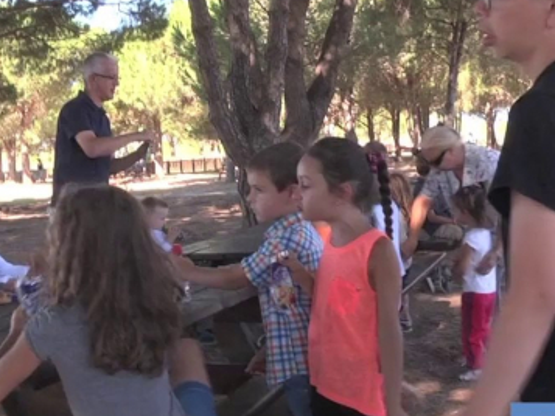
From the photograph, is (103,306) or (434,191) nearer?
(103,306)

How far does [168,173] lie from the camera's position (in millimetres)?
39085

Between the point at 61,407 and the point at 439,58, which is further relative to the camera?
the point at 439,58

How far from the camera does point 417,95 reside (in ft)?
98.6

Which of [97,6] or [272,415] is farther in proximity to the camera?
[97,6]

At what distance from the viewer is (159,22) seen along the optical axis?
41.9ft

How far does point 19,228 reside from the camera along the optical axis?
12749 millimetres

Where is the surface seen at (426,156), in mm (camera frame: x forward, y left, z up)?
(4519, -866, 303)

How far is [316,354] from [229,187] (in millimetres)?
19854

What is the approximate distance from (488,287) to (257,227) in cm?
190

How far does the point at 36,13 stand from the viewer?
12.6 metres

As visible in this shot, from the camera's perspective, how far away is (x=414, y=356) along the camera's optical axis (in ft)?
16.1

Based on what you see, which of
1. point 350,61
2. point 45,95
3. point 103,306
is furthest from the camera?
point 45,95

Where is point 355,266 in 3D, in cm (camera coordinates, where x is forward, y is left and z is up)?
(225, -22, -17)

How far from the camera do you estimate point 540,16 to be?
1149mm

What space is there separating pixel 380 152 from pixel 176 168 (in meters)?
39.5

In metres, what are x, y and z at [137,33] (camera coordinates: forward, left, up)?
(12.83, 2.33, 2.92)

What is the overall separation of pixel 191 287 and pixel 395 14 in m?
12.0

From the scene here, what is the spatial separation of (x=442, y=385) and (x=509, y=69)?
88.2ft

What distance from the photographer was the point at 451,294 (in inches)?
269

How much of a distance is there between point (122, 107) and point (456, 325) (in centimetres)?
3645

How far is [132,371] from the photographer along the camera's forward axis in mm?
1829

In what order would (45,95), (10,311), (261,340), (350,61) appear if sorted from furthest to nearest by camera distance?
1. (45,95)
2. (350,61)
3. (261,340)
4. (10,311)
